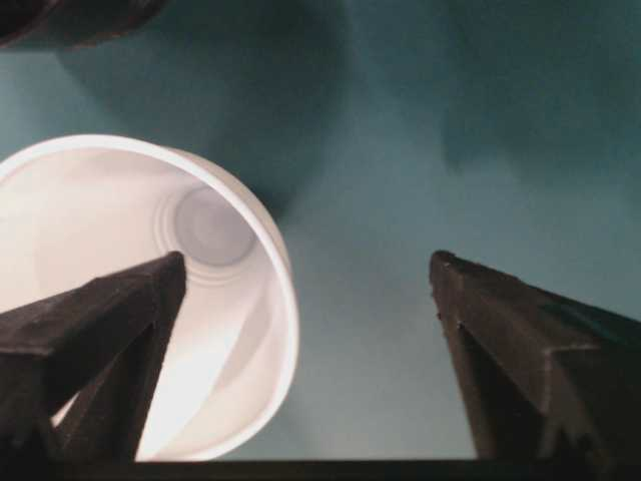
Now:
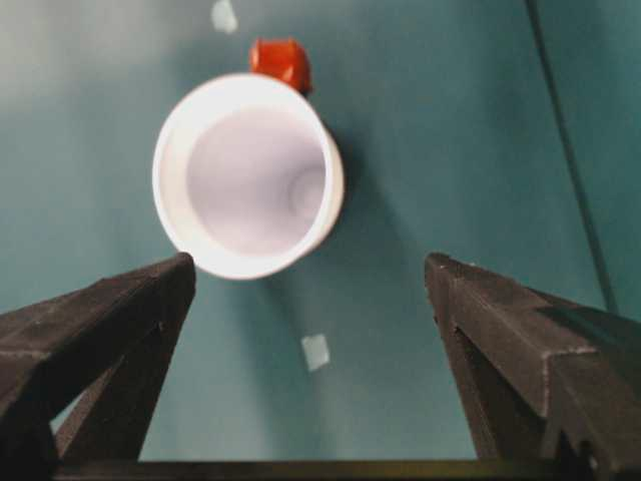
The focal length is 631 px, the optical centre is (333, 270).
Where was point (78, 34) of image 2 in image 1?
out of view
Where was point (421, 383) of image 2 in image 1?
[377, 221]
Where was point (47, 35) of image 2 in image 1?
out of view
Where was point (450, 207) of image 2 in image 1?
out of view
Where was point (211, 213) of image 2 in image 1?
out of view
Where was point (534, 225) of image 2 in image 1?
out of view
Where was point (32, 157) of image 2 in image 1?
out of view
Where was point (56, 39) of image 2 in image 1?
out of view
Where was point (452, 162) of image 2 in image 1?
out of view
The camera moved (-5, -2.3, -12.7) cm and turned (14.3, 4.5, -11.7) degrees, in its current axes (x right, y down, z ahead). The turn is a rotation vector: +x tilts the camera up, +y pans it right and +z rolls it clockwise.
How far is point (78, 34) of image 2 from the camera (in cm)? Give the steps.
Match in image 1: out of view, so can't triangulate
Depth by eye ≈ 33.5 cm
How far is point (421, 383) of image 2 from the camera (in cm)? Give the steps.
Match in image 1: (377, 221)
Lens distortion: small
Corrected for the turn = (377, 221) rotated by (-14.3, -4.5, 11.7) degrees = (321, 384)
Parallax in x = 321 - 421 = -100 px
Pixels from centre = 321 - 333 = -12 px
Depth = (focal length × move right - pixels from centre × move ahead) / parallax = (631 × (-5) - (-12) × (-12.7)) / (-100) = (-3155 - 152.4) / (-100) = -3307.4 / (-100) = 33.1 cm
